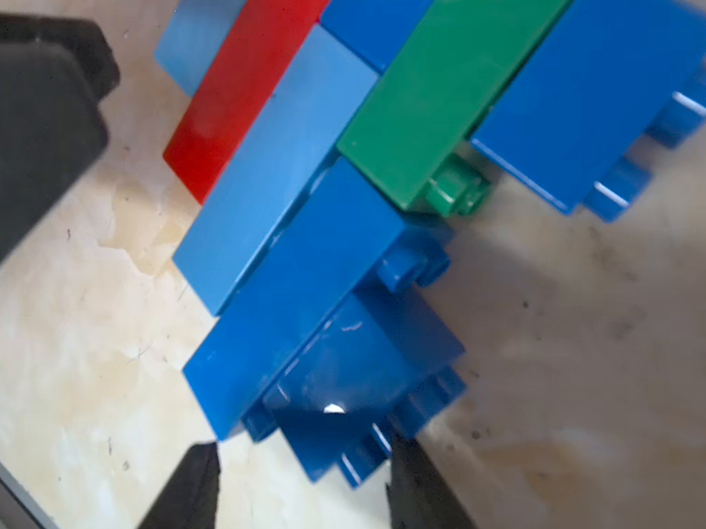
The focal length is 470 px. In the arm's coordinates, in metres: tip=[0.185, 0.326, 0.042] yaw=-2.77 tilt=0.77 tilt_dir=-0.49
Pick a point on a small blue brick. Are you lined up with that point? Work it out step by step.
Small blue brick: at (354, 375)
Where the gripper would land if lowered straight down: (306, 476)
Offset right in the image: about 0.011 m
Offset up in the image: about 0.020 m
Image right, in the arm's axes = (cos(yaw), sin(yaw)) = (cos(-2.77), sin(-2.77)) = (-0.932, -0.363)
Image up, in the arm's axes = (-sin(yaw), cos(yaw)) = (0.363, -0.932)
Move = offset right * image right + offset up * image up = 0.011 * (-0.932, -0.363) + 0.020 * (0.363, -0.932) = (-0.003, -0.023) m
Target = tip + move = (0.185, 0.326) + (-0.003, -0.023) = (0.182, 0.303) m
Length of the move = sqrt((-0.003)^2 + (-0.023)^2) = 0.023 m
Lined up (within 0.02 m)? 0.023 >= 0.02, so no
